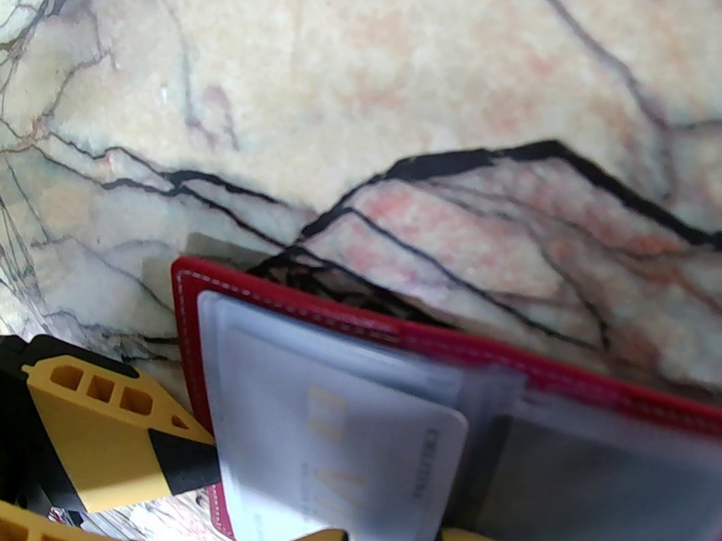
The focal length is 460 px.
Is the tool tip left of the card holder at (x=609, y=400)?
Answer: Yes
